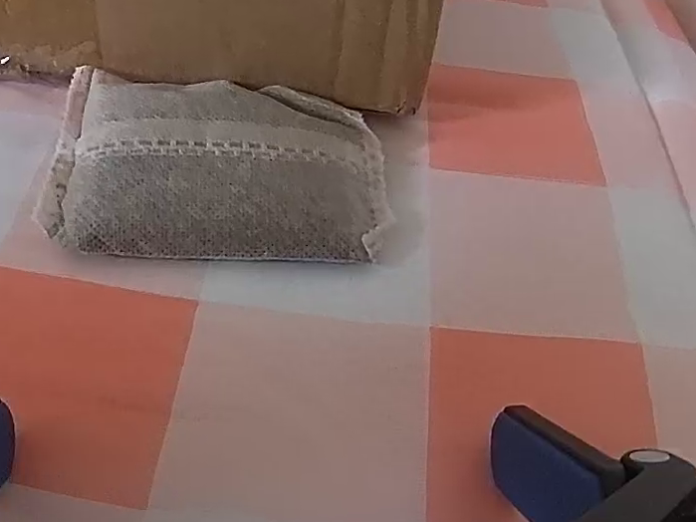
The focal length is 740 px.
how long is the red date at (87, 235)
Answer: I can't see the red date here.
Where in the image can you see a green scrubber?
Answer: The camera can't see the green scrubber from here.
Give the pixel coordinates of the grey fabric pouch.
Answer: (221, 182)
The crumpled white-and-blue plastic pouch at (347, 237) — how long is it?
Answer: There isn't a crumpled white-and-blue plastic pouch in this view.
